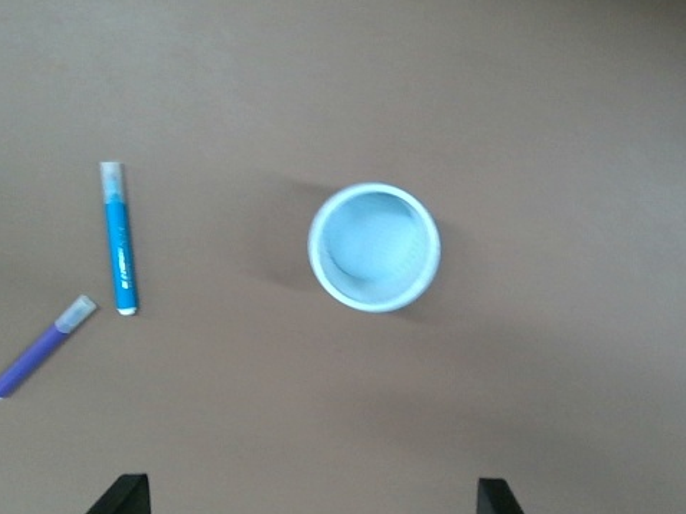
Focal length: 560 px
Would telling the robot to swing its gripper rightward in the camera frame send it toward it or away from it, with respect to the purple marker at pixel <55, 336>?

away from it

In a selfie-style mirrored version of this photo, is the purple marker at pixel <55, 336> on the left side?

no

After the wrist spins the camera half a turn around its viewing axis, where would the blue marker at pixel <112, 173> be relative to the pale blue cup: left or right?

right

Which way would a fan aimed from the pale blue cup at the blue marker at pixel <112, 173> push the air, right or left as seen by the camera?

left

